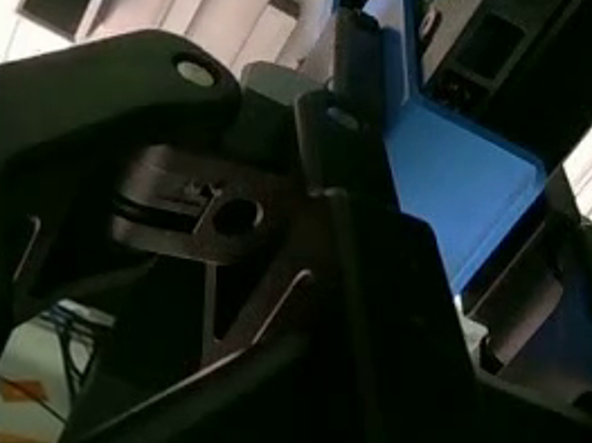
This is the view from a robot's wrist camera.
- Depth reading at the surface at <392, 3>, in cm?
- 15.6 cm
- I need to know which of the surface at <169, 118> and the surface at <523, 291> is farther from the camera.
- The surface at <523, 291>
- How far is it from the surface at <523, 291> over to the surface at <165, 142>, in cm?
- 5.9 cm
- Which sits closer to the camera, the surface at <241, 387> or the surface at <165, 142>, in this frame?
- The surface at <241, 387>
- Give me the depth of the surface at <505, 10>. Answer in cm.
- 12.1 cm
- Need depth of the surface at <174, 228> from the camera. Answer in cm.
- 10.9 cm
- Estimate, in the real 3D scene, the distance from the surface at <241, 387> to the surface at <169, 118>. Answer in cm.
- 3.7 cm
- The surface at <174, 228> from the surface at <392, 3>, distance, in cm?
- 6.9 cm
